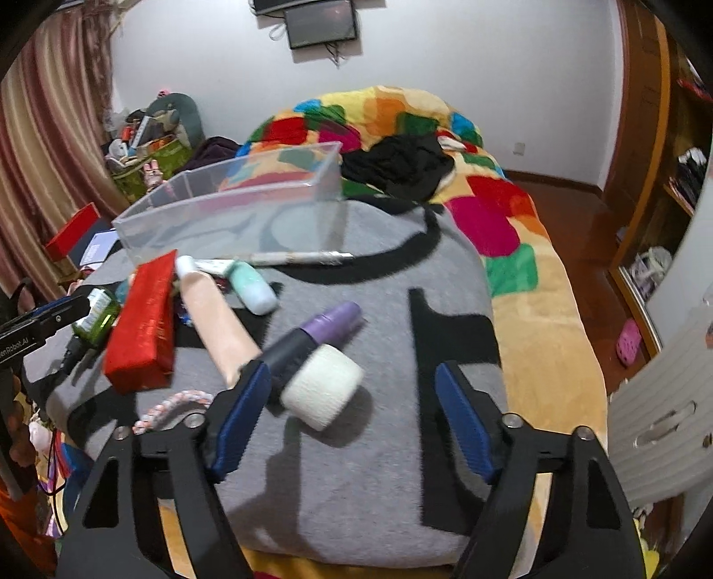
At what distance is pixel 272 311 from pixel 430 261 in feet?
0.443

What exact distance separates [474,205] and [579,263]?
1040mm

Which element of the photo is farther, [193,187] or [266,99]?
[266,99]

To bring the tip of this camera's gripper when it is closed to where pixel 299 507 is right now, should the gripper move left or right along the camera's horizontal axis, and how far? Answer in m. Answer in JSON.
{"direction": "left", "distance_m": 0.025}

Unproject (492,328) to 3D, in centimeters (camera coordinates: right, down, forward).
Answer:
(9.9, 2.3, 17.4)

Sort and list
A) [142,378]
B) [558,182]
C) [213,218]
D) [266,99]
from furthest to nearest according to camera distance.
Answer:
1. [558,182]
2. [266,99]
3. [213,218]
4. [142,378]

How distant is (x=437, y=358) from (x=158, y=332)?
0.611 ft

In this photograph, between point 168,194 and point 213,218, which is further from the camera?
point 168,194

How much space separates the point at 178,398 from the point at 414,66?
1818mm

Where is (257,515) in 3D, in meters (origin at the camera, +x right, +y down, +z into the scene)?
(-0.045, 0.106, 0.096)

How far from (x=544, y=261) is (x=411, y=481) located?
42.2cm

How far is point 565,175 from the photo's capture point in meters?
1.505

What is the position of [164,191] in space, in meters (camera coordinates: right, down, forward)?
(-0.265, -0.148, 0.306)

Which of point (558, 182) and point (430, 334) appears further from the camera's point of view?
point (558, 182)

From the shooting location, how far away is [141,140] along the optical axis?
1.227 meters

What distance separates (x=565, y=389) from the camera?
0.799ft

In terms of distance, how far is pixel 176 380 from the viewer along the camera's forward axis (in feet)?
0.509

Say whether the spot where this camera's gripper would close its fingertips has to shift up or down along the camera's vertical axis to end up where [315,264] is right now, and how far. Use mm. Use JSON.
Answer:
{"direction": "up", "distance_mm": 64}

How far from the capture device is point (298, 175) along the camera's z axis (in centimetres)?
33.8

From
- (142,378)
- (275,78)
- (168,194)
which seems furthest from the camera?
(275,78)

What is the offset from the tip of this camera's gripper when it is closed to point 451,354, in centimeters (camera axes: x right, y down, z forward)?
(6.1, 0.0, 3.0)

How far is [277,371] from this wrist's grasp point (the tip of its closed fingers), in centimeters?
4.1

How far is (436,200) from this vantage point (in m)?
0.546

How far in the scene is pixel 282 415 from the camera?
0.139 metres

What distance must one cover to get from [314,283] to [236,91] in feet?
6.117

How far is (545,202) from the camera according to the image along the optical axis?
1404mm

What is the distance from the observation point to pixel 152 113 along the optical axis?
122.3cm
